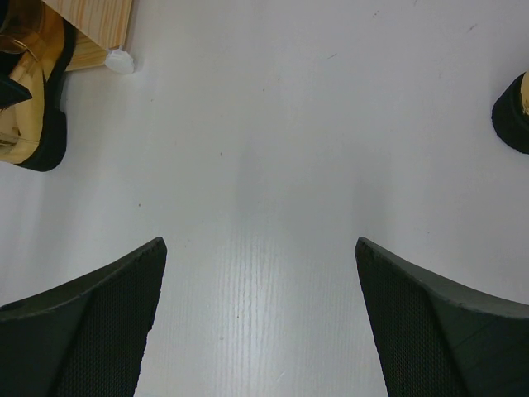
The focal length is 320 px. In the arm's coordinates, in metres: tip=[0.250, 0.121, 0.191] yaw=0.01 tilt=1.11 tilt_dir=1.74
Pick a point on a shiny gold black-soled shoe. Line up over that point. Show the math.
Shiny gold black-soled shoe: pixel (37, 39)
Spot straight below the gripper: (317, 258)
Error right in the picture ≈ -0.329 m
Error up in the picture ≈ 0.276 m
Picture right, in the arm's axes = (cos(yaw), sin(yaw)) = (cos(0.01), sin(0.01)) = (1.000, 0.010)
Picture up, in the arm's axes = (-sin(yaw), cos(yaw)) = (-0.010, 1.000)
Move = error right · picture right + error up · picture up = -0.329 · (1.000, 0.010) + 0.276 · (-0.010, 1.000) = (-0.332, 0.273) m
Goal = tip + move = (0.250, 0.121) + (-0.332, 0.273) = (-0.082, 0.394) m
Length of the move = √((-0.332)² + 0.273²) = 0.430 m
Lined up already (within 0.02 m)? 0.430 ≥ 0.02, so no
